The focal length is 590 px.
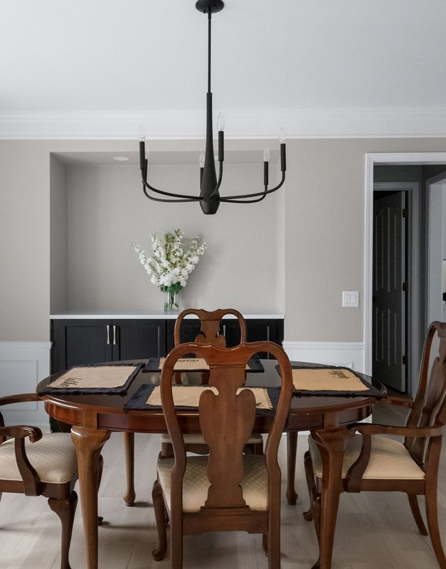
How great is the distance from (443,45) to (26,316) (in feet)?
11.2

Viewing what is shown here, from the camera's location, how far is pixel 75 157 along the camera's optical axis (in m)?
4.93

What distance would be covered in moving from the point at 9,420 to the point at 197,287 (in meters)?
1.94

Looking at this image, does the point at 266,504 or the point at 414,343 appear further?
the point at 414,343

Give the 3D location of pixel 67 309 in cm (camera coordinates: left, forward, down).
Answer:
(139, 528, 22)

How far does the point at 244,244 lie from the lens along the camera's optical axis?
530cm

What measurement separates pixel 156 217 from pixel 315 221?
146 cm

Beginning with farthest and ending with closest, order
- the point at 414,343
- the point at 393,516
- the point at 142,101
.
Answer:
the point at 414,343
the point at 142,101
the point at 393,516

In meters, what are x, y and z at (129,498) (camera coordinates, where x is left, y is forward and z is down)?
(0.51, 3.14, 1.17)

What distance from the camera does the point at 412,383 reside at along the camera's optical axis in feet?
20.2

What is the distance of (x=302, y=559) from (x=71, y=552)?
3.37 ft

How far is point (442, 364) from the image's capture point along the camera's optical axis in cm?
248

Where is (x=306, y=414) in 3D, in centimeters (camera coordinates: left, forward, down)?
(-30, 212, 47)

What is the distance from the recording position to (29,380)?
15.3 feet

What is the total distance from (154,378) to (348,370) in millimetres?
946

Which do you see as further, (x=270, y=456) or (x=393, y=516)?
(x=393, y=516)

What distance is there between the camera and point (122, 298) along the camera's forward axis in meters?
5.30

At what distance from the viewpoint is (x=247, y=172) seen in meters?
5.31

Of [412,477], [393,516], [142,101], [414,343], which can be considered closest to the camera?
[412,477]

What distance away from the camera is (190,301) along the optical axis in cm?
529

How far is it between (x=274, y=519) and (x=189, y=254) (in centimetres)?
329

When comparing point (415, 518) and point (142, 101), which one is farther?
point (142, 101)

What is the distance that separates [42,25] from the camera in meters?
3.13
